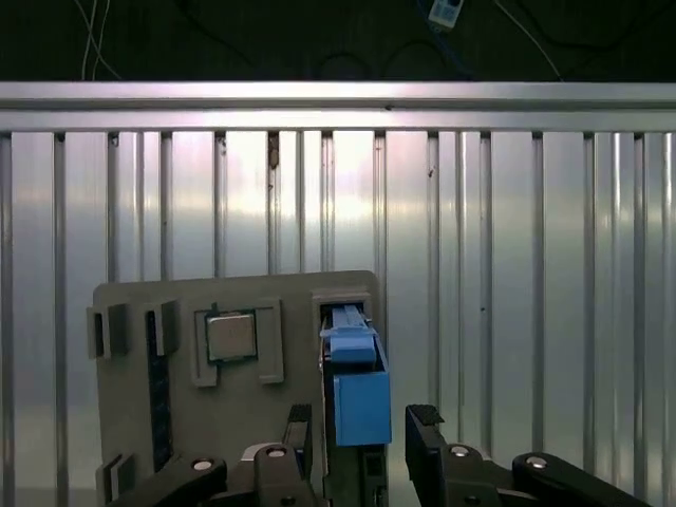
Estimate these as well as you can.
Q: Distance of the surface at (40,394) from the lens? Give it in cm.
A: 31.0
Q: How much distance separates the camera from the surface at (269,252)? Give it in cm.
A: 31.5
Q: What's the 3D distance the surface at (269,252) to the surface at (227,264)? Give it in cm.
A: 3.2
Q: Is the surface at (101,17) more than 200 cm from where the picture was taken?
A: No.
